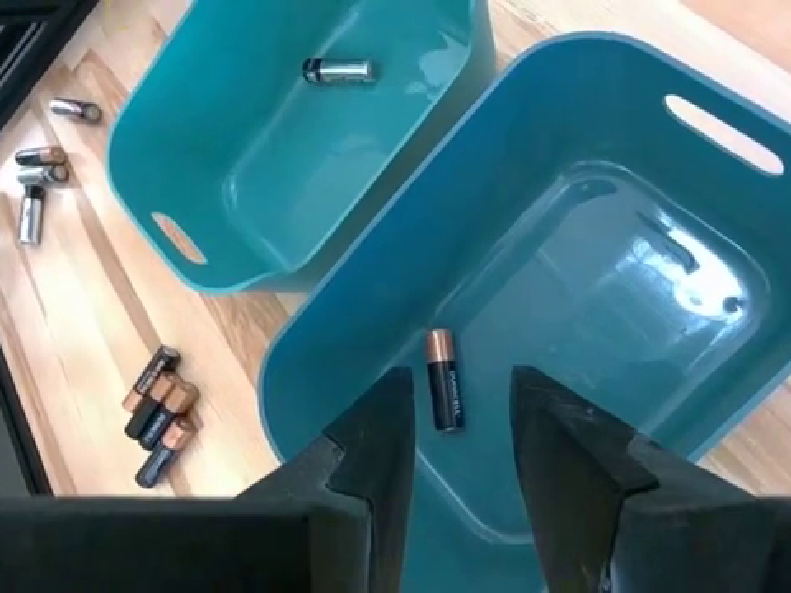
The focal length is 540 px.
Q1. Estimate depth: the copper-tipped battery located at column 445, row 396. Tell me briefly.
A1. Approximately 26.1 centimetres.

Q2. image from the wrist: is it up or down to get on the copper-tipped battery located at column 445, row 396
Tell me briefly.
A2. Down, in the camera frame.

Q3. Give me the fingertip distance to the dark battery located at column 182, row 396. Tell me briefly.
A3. 27.8 centimetres from the fingertips.

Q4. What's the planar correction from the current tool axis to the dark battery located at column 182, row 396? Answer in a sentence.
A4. The gripper should go 15.3 centimetres left and 11.8 centimetres down.

